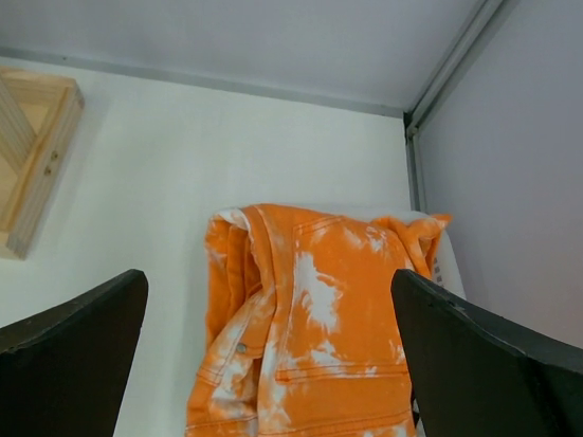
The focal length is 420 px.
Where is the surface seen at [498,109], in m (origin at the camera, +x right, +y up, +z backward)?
(0.248, 0.130, -0.500)

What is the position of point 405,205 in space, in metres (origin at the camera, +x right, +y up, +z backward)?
(0.164, 0.018, -0.603)

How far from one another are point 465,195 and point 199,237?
351mm

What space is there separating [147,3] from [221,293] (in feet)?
1.38

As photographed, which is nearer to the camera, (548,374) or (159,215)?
(548,374)

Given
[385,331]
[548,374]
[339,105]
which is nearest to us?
[548,374]

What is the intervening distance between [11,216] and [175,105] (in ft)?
0.89

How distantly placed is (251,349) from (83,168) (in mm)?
362

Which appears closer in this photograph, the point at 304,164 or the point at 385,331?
the point at 385,331

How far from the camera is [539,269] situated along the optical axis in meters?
0.40

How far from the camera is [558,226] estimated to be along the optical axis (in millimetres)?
386

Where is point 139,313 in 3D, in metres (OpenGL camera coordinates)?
(-0.052, -0.032, -0.139)

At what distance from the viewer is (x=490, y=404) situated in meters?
0.08

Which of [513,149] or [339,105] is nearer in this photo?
[513,149]

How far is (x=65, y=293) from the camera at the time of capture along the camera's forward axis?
461mm

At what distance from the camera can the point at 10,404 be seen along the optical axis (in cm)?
7.1

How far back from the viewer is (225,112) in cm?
61.8

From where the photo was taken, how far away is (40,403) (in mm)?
80

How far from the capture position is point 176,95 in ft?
2.02

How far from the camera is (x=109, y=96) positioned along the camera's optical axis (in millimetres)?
593

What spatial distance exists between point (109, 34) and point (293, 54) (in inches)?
10.60

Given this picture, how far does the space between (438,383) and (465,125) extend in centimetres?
53.5

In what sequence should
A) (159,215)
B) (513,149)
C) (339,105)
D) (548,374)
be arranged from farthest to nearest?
(339,105) → (159,215) → (513,149) → (548,374)
